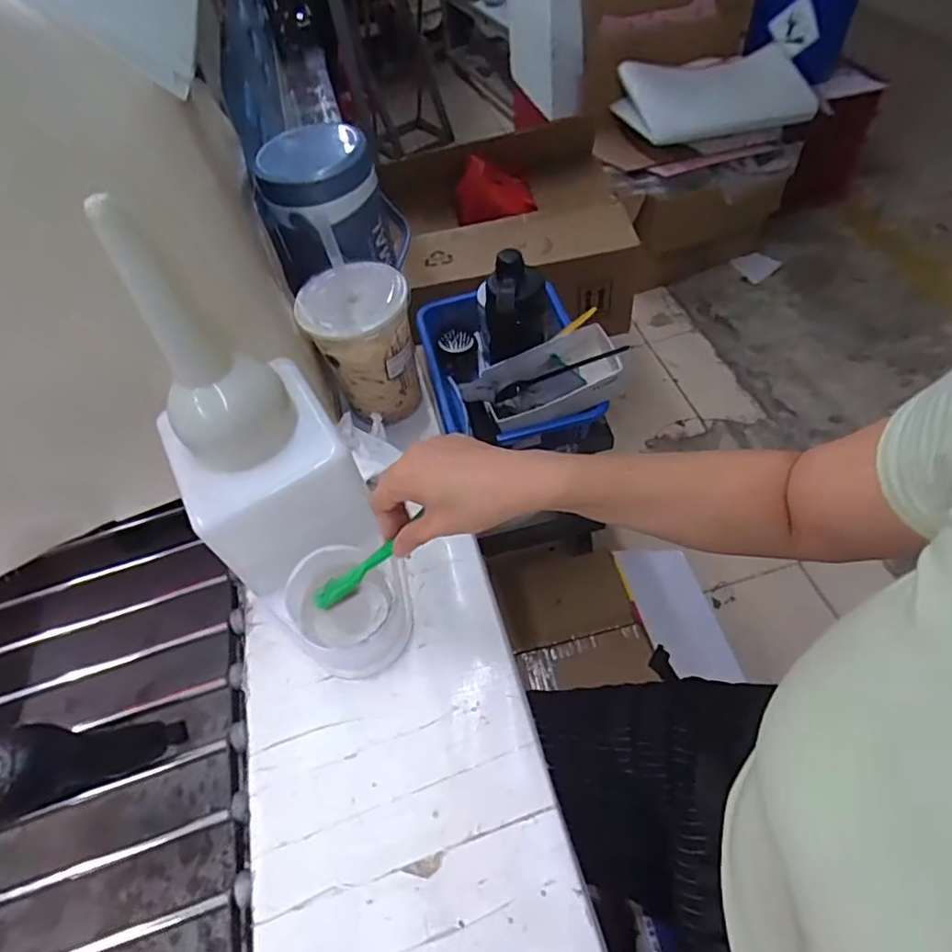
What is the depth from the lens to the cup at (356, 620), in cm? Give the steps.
Opposite edges: (347, 545), (347, 679)
Actual span parallel to the image plane ≈ 11.5 cm
Span in the image = 679 - 545 = 134 px
Focal length ≈ 580 px
Depth = focal length * actual span / span in the image = 580 * 11.5 / 134 = 49.8 cm
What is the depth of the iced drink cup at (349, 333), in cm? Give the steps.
Opposite edges: (365, 262), (365, 417)
Actual span parallel to the image plane ≈ 16.9 cm
Span in the image = 417 - 262 = 155 px
Depth = focal length * actual span / span in the image = 580 * 16.9 / 155 = 63.2 cm
